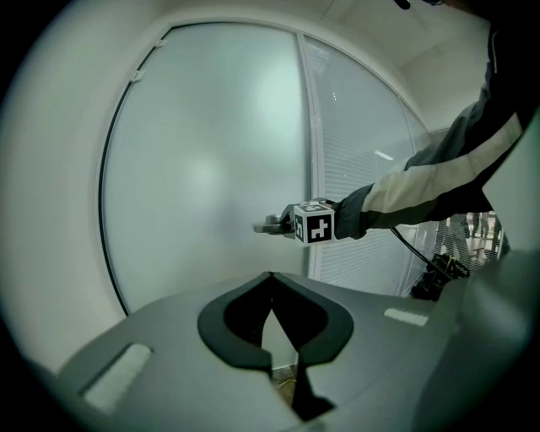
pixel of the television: can't see any television
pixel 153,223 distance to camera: 13 inches
